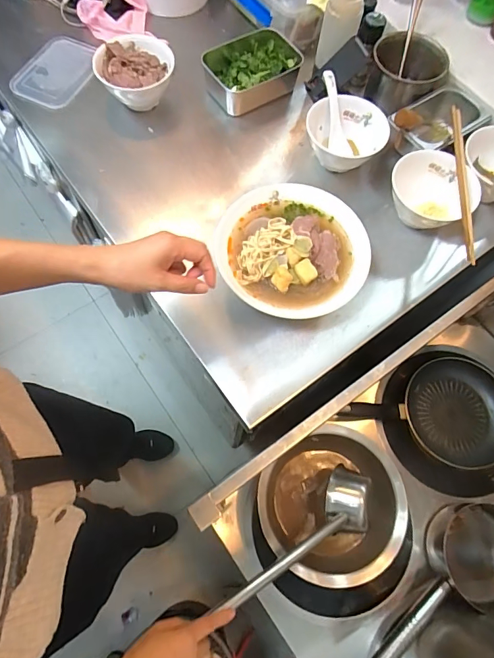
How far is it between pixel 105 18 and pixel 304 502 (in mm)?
1085

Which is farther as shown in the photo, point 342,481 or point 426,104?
point 426,104

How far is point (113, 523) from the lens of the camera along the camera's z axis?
1156 mm

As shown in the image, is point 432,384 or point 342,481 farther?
point 432,384

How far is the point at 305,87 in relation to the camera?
803mm

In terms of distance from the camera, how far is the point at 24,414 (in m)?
0.448

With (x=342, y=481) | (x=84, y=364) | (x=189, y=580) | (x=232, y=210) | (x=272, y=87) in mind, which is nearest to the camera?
(x=232, y=210)

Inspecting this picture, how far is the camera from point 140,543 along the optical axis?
1.157 m

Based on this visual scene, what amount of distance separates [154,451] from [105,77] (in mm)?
997

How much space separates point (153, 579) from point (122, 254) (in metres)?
1.115

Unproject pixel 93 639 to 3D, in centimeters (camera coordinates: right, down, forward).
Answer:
(-42.3, 85.3, 107.8)

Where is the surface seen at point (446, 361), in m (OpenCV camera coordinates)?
(0.477, 0.079, 0.963)

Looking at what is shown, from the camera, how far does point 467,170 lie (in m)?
0.684

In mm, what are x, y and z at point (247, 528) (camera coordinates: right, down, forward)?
(0, 500, 990)

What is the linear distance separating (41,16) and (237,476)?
109.7cm

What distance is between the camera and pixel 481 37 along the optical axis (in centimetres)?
87.8

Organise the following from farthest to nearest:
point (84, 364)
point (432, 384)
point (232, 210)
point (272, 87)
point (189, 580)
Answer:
point (84, 364) → point (189, 580) → point (432, 384) → point (272, 87) → point (232, 210)

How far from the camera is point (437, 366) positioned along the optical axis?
0.972 m

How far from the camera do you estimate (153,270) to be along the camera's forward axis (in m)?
0.416

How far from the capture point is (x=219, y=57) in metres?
0.809

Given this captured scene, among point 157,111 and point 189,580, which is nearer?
point 157,111

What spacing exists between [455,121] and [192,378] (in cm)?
95.2

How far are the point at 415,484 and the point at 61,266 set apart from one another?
2.734 ft
